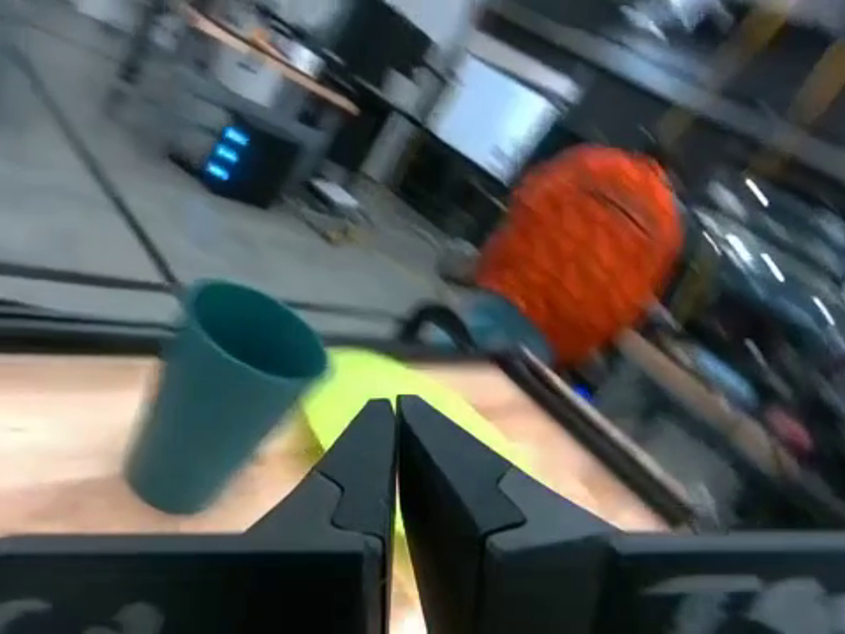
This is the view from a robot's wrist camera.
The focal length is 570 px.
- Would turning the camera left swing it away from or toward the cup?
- Toward
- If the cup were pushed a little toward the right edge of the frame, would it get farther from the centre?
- No
